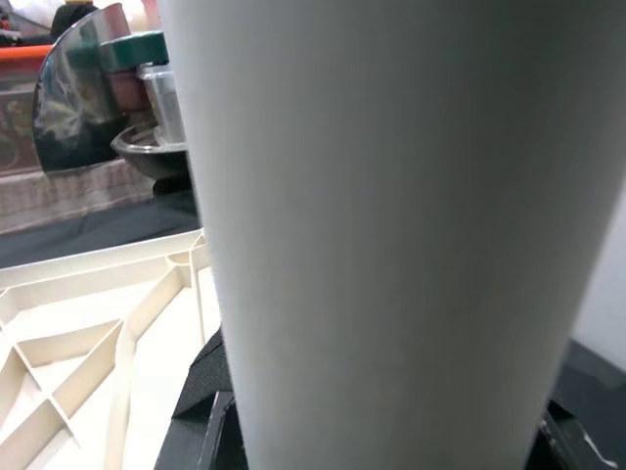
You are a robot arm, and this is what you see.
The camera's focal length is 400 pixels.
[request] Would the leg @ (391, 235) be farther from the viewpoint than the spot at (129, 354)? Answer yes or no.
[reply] No
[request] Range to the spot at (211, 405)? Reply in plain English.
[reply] The camera sees the spot at (211, 405) at a depth of 6.8 cm.
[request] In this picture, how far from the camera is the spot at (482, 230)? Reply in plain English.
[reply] From the viewpoint of this photo, the spot at (482, 230) is 4.2 cm away.
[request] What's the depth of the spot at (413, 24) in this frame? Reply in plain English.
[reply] The depth of the spot at (413, 24) is 3.5 cm.
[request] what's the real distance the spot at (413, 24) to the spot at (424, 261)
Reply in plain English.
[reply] The actual distance between the spot at (413, 24) and the spot at (424, 261) is close to 2.4 cm.
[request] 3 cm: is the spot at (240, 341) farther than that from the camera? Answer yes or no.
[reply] Yes
